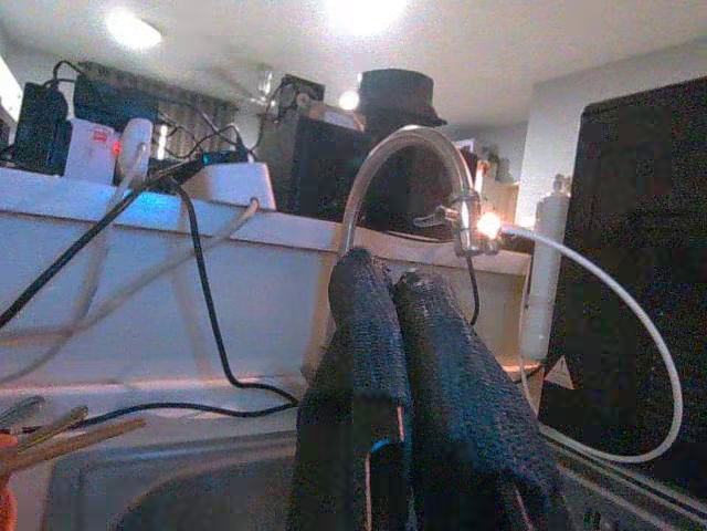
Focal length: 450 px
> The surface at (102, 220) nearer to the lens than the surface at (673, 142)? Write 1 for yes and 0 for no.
1
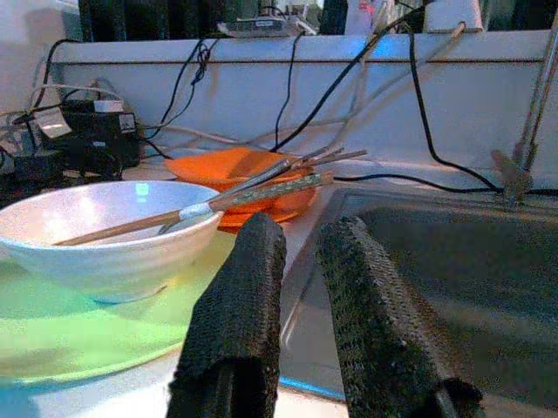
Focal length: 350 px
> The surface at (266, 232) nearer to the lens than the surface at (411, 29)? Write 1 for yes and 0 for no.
1
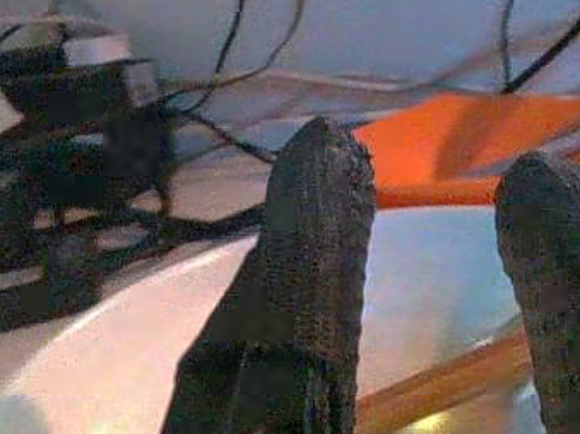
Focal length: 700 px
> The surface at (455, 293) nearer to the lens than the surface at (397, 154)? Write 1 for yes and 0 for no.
1
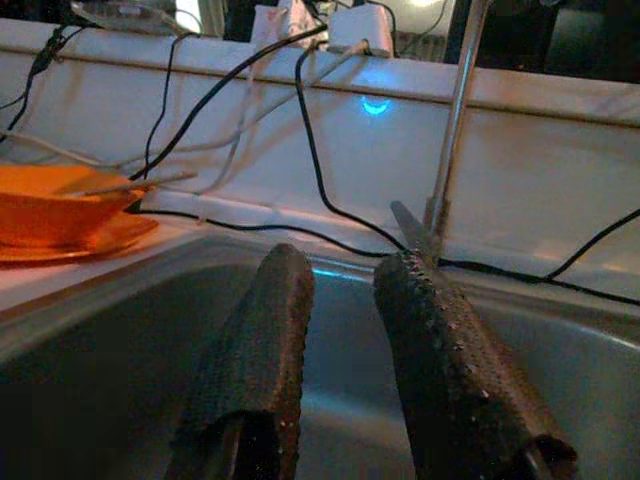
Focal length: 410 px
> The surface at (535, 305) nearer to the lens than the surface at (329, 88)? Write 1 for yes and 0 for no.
1
